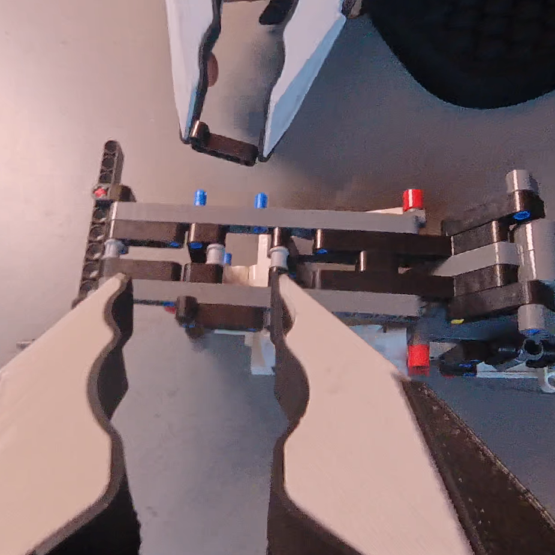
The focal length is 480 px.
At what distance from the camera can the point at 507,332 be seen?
188 millimetres

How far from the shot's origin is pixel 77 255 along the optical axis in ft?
0.828

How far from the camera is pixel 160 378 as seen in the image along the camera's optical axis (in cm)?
23.1

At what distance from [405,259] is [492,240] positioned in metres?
0.029

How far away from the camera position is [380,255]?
0.188 meters

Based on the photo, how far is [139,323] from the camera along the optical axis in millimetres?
241

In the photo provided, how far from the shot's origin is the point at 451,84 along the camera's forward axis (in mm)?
298

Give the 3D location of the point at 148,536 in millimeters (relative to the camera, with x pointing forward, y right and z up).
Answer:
(202, -59, -119)

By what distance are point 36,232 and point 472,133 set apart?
0.819ft

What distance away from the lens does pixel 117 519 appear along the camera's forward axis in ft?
0.215

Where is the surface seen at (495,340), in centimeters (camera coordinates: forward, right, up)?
(19.4, 8.0, -2.6)

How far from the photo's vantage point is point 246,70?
1.007ft

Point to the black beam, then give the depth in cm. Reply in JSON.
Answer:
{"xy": [225, 147], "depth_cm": 23.1}
